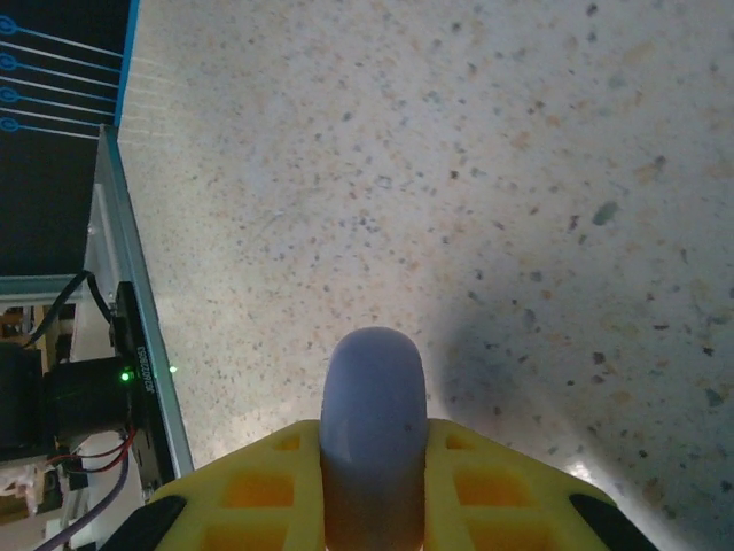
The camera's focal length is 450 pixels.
The bench near (482,172) lies at roughly eleven centimetres from the camera.
Relative to the camera, the point at (562,87) sits at a depth of ten centimetres.
Between the pale purple charging case near (373,379) and the point at (57,262), the more distant from the lens is the point at (57,262).
The distance from the camera to the point at (498,225) is eleven centimetres.
Given the point at (575,273) and the point at (440,312), the farther one from the lens is the point at (440,312).
The range from the camera to the point at (70,28) is forty-three centimetres.
The depth of the point at (681,163) is eight centimetres.
